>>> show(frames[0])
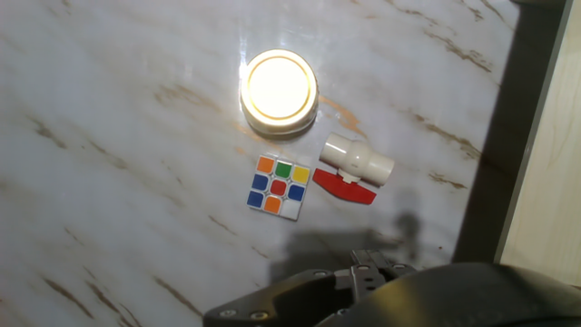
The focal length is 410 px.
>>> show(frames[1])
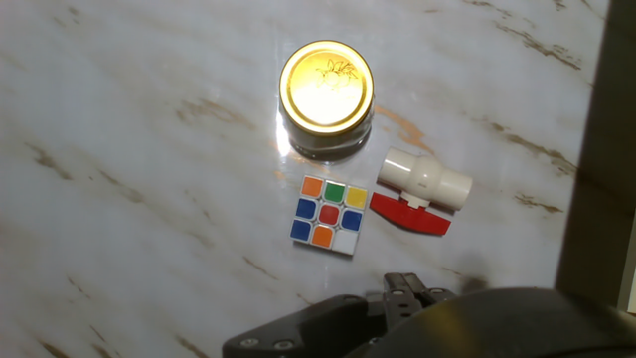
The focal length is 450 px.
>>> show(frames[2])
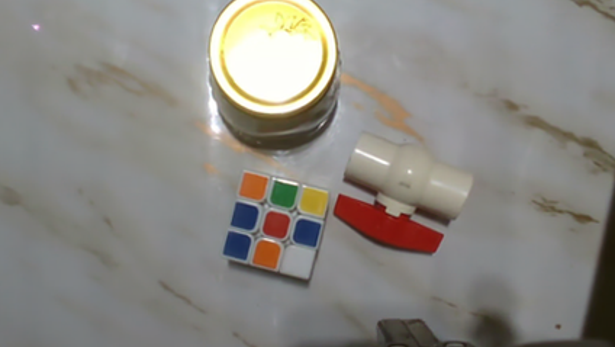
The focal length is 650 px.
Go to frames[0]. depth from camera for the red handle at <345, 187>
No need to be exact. About 0.46 m.
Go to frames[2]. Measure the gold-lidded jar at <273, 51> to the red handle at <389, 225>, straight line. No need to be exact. approx 0.14 m
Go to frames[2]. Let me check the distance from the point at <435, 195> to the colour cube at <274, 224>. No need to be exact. Roughly 0.10 m in a straight line.
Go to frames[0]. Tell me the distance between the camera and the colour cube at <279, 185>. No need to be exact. Looks like 0.41 m.
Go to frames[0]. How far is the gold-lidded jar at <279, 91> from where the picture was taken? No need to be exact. Maybe 0.38 m.
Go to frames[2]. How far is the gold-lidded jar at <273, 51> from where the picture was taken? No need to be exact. 0.36 m from the camera.
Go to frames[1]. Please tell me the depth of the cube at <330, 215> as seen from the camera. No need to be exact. Looks like 0.36 m.
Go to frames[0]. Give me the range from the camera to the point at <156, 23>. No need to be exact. 0.46 m.
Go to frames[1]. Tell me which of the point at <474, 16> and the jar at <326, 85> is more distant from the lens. The point at <474, 16>, I'd say.
